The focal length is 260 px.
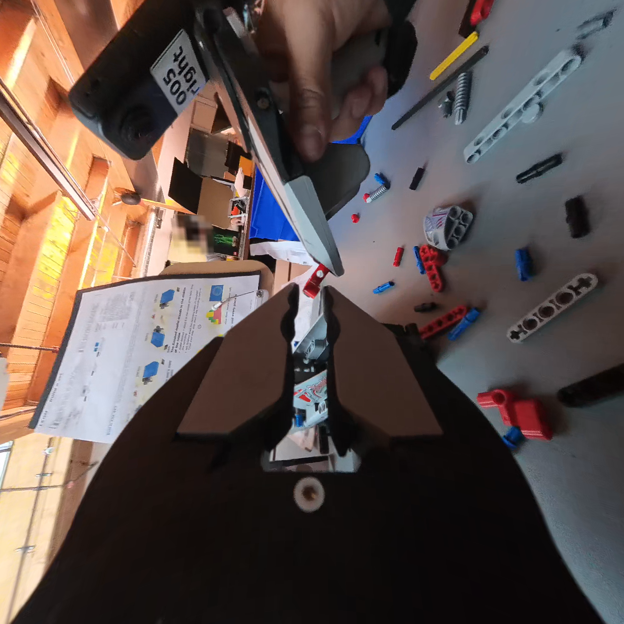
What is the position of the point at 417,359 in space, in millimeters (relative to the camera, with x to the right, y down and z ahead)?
(34, 16, 86)

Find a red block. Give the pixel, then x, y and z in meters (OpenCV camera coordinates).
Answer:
(516, 412), at (0.090, 0.044, 0.115)

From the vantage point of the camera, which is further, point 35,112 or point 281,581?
point 35,112

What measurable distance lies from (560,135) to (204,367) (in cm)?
18.1

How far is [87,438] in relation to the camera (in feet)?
1.413

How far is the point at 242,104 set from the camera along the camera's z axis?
0.140m

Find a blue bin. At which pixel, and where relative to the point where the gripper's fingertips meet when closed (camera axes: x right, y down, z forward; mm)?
(266,216), offset (-73, -140, 272)

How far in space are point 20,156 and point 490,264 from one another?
5.436m

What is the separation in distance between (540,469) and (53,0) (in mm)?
5408

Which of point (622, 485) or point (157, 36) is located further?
point (157, 36)

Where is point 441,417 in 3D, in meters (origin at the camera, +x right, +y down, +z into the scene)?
(0.034, 0.027, 0.068)

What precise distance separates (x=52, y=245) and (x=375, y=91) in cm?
587.2

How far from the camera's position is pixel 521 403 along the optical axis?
113 mm

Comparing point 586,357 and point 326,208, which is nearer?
point 586,357

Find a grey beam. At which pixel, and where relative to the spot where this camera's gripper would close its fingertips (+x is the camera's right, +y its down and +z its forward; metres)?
(523, 108), offset (0.107, -0.088, -0.020)

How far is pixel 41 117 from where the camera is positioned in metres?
3.653

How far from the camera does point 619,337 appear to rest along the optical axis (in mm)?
94

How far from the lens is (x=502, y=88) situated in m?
0.151

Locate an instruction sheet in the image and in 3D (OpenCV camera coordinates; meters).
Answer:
[135,337], at (-0.317, 0.046, 0.470)

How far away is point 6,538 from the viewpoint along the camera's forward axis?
4501mm

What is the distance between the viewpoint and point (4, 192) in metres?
3.225
